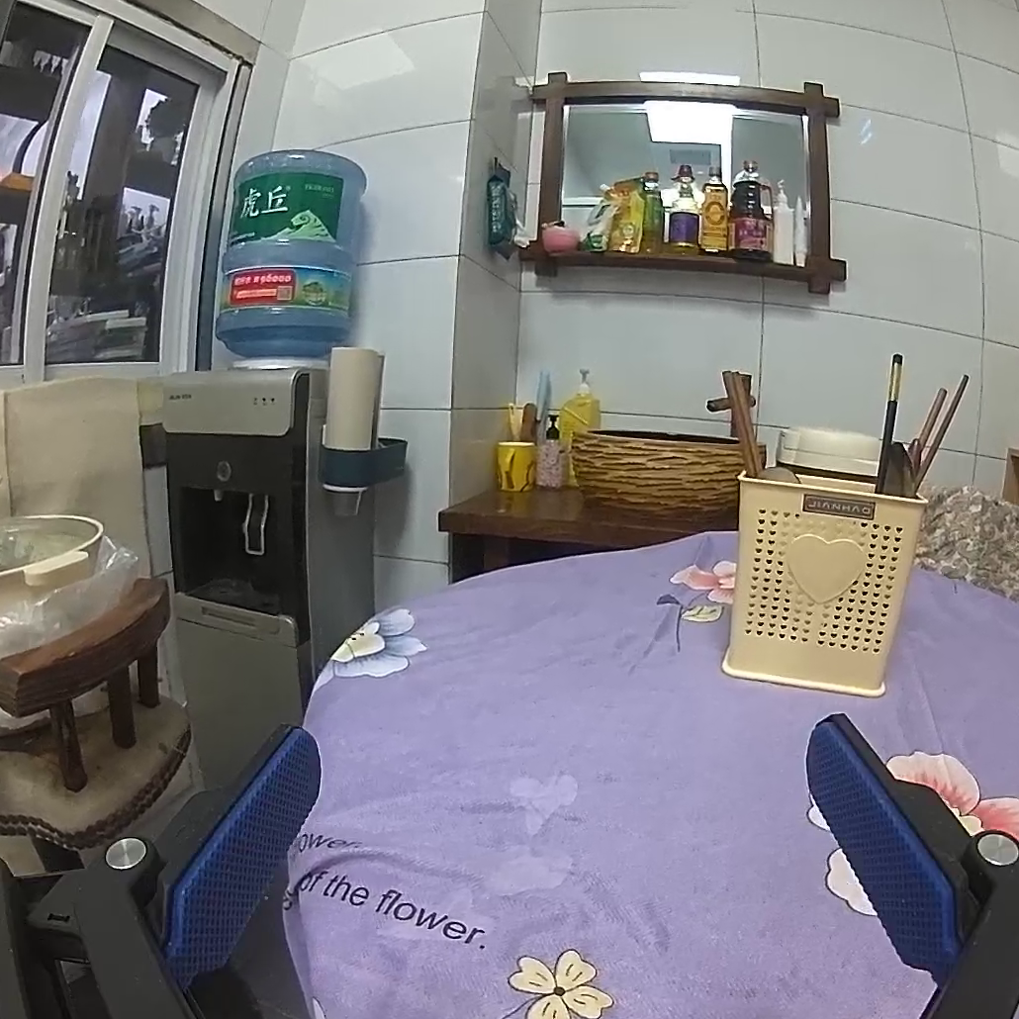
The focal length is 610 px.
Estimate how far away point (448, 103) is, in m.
0.963
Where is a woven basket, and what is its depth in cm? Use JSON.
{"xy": [630, 470], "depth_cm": 104.2}
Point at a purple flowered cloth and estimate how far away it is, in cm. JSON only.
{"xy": [581, 929], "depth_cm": 21.4}
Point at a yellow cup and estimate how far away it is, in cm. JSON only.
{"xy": [514, 456], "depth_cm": 132.0}
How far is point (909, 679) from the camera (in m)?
0.442
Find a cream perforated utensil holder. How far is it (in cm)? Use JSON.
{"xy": [822, 550], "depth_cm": 40.9}
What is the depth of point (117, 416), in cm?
83.0
